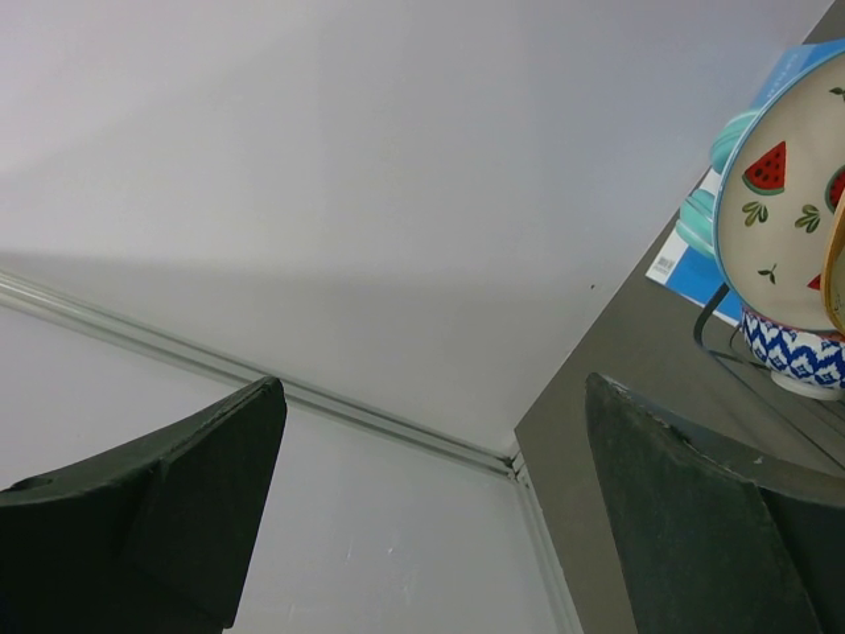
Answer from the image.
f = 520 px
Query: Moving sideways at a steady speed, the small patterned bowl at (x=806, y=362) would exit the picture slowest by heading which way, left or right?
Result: Left
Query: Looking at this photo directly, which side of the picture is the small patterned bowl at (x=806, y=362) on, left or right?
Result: Right
